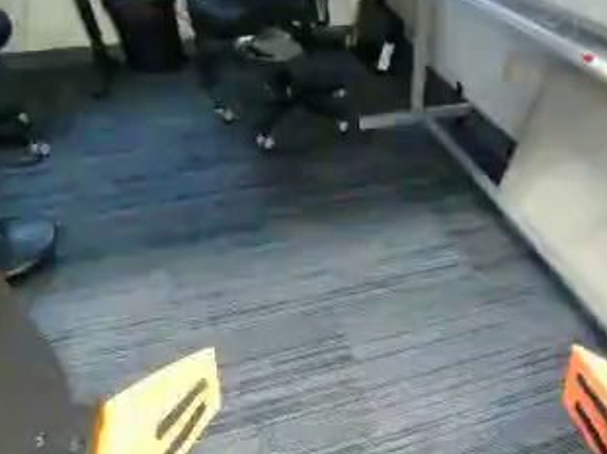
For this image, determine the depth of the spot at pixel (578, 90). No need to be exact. It's roughly 122 cm from the lens.
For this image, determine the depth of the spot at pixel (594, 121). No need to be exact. It's roughly 116 cm from the lens.
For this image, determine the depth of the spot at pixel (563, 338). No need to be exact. It's roughly 116 cm from the lens.
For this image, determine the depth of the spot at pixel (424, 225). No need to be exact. It's roughly 158 cm from the lens.
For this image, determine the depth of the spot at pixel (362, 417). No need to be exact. It's roughly 105 cm from the lens.
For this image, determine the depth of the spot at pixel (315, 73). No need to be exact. It's roughly 264 cm from the lens.
